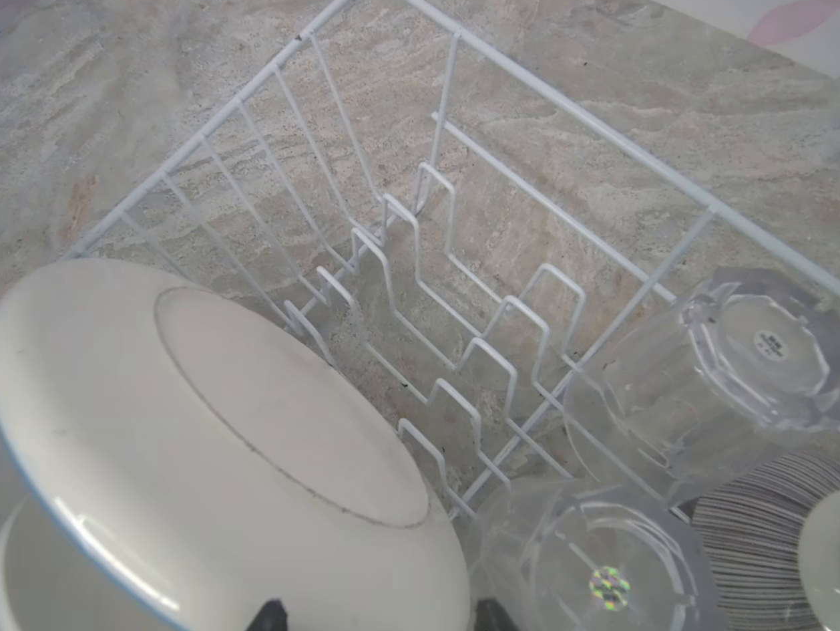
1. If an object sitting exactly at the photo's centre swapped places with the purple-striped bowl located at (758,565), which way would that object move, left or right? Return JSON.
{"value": "right"}
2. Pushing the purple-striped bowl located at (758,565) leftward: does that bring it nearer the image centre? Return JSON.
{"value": "yes"}
